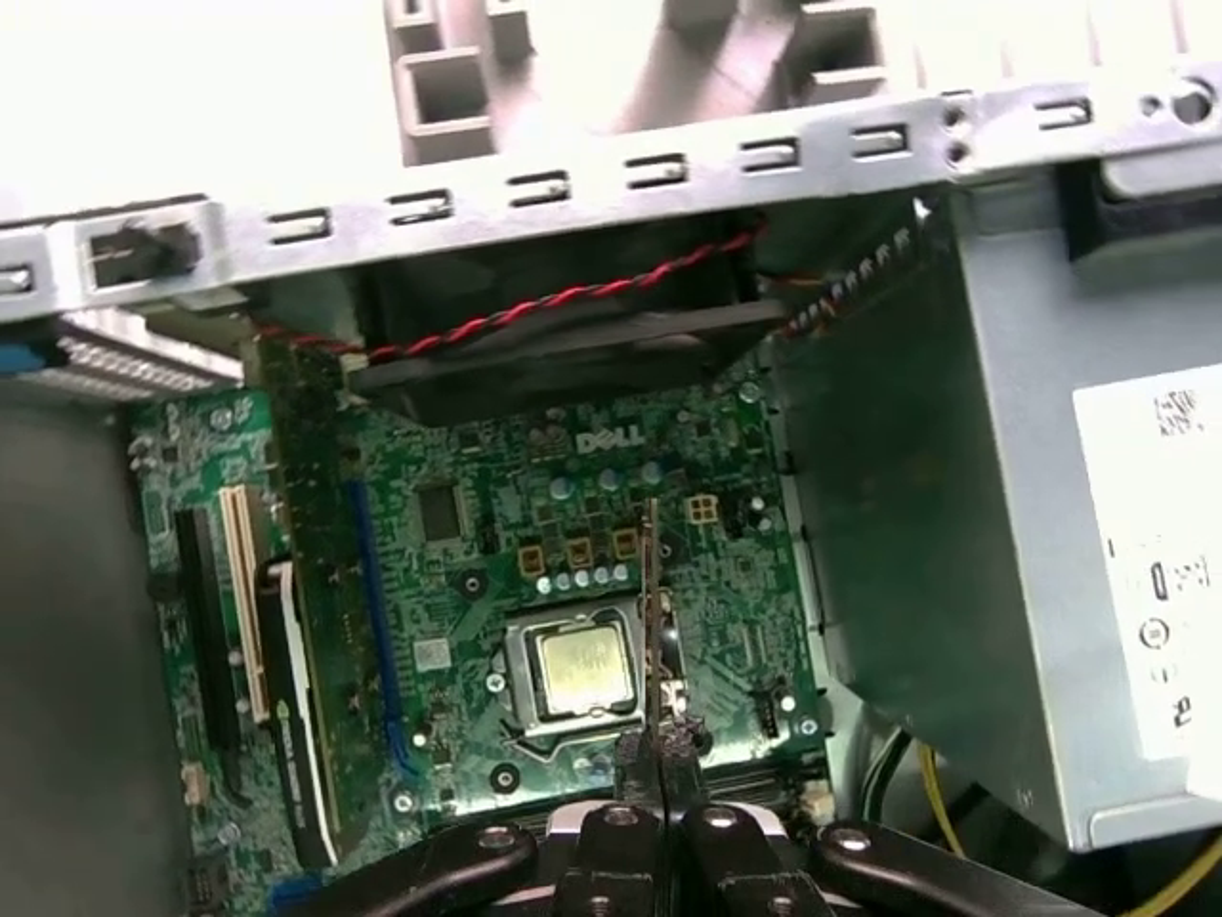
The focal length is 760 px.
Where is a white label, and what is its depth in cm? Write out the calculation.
Pixel: (1146, 572)
Edges: (1147, 379), (1147, 759)
Size in the image = 759 − 379 = 380 px
Real size ≈ 8.0 cm
Depth = focal length × real size ÷ size in the image = 760 × 8.0 ÷ 380 = 16.0 cm
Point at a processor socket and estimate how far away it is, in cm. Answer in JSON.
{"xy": [585, 669], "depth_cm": 28.6}
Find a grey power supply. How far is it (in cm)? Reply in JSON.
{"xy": [993, 480], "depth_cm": 16.1}
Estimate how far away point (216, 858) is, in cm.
27.9
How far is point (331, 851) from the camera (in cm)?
21.8
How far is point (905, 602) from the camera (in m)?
0.218
